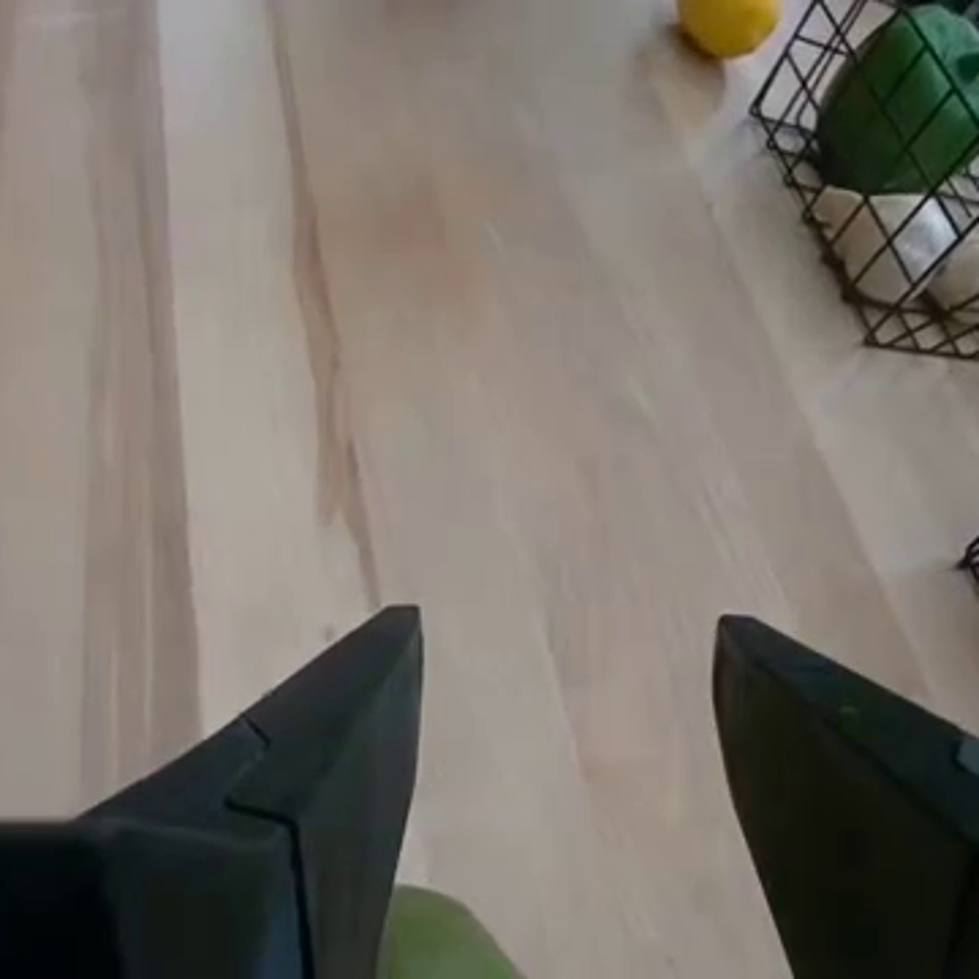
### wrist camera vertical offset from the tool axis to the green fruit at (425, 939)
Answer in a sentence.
You need 7.5cm down.

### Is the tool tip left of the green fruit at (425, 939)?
no

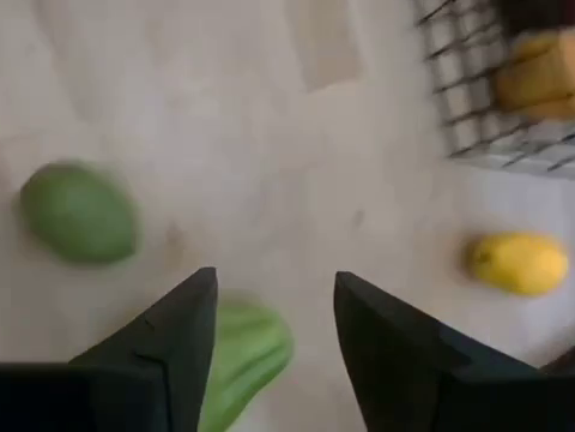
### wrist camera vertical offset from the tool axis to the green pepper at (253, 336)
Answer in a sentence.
You need 7.7cm down.

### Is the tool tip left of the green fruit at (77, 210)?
no

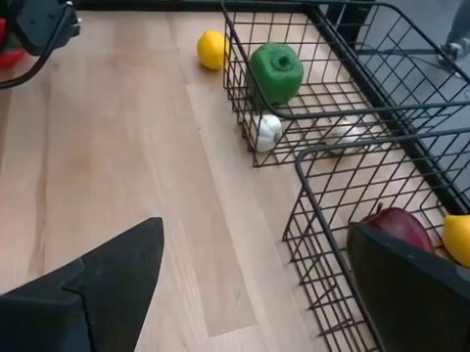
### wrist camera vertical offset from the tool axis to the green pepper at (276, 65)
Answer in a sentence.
You need 4.9cm up.

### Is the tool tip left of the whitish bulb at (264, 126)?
yes

